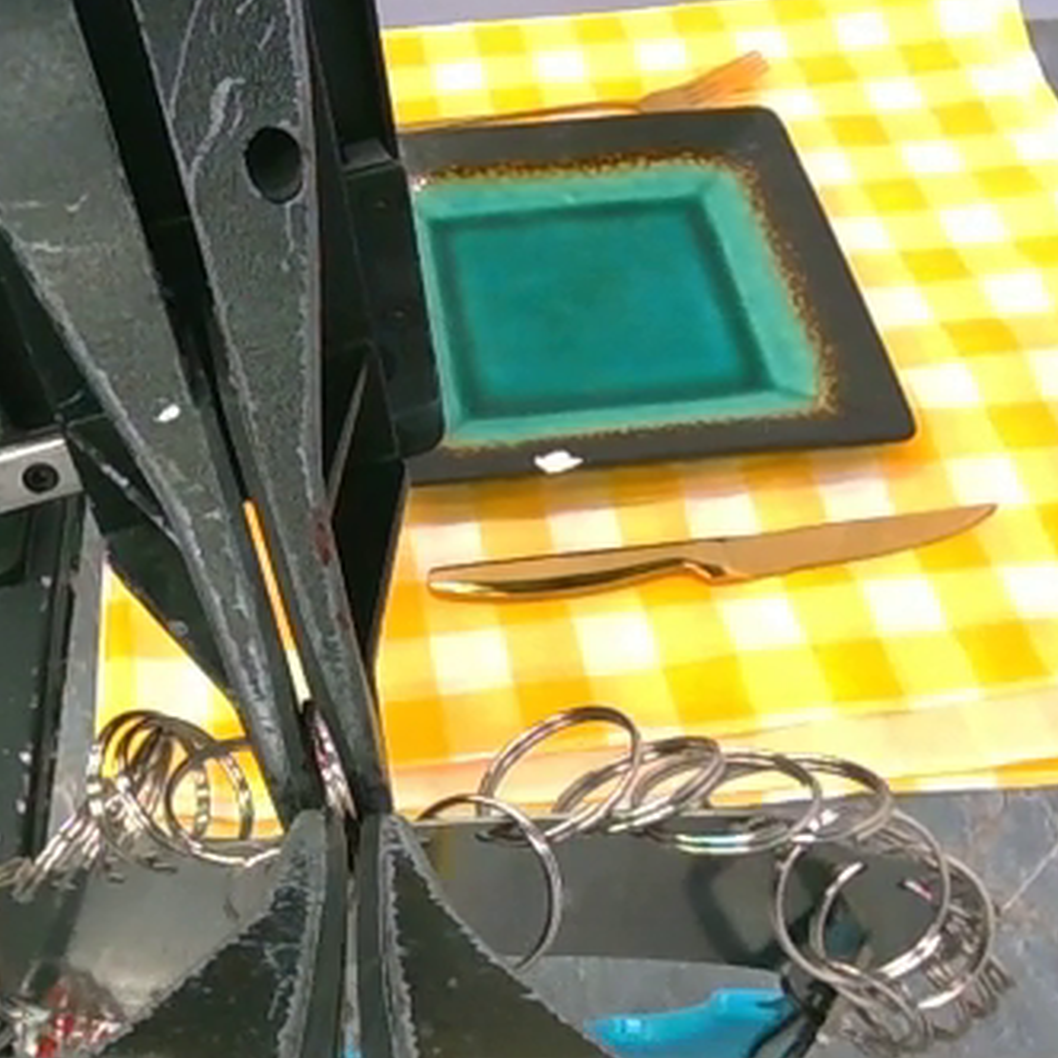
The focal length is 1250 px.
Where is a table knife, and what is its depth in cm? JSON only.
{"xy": [721, 562], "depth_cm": 45.6}
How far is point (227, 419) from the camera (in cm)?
15.4
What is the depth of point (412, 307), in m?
0.197
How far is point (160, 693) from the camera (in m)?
0.431
